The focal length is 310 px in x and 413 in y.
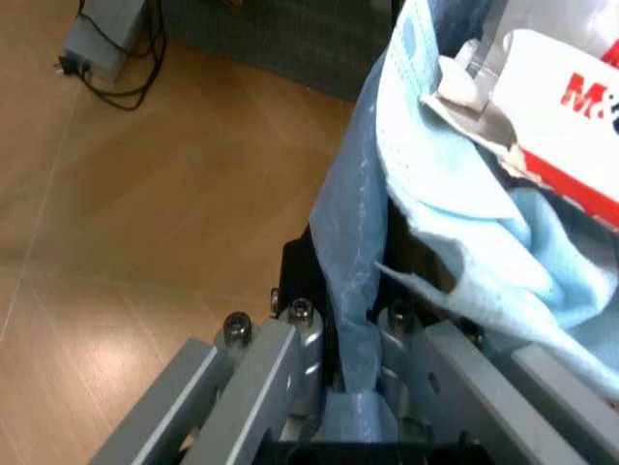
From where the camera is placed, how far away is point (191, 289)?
827 millimetres

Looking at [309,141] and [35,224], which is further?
[309,141]

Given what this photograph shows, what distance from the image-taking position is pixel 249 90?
104.3 cm

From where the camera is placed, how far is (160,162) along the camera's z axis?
892 mm

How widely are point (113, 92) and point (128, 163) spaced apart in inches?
7.09

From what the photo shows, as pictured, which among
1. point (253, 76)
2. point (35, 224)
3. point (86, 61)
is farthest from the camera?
point (253, 76)

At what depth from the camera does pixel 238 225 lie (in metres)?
0.91

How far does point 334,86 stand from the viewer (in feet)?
3.63

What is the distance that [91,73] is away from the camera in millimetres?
897

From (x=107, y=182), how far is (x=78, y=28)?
0.35 m

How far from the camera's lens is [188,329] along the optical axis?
796 mm

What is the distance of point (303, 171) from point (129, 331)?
0.59m

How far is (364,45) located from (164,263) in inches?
33.19

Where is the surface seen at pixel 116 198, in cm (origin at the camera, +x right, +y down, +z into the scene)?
(-50.8, -7.0, 83.2)

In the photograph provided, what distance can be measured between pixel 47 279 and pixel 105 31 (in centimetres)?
54.5

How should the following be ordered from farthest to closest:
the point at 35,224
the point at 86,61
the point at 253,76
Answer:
the point at 253,76 > the point at 86,61 > the point at 35,224

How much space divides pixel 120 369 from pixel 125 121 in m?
0.51

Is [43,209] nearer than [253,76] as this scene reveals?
Yes

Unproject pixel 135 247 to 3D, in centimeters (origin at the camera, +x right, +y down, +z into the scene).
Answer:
(-44.6, 2.8, 81.3)

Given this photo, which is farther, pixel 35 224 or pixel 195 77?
pixel 195 77

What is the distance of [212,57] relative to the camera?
1.04 metres

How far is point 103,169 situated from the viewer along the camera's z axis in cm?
84.2

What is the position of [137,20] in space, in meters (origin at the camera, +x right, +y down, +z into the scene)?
(-0.518, -0.486, 0.953)
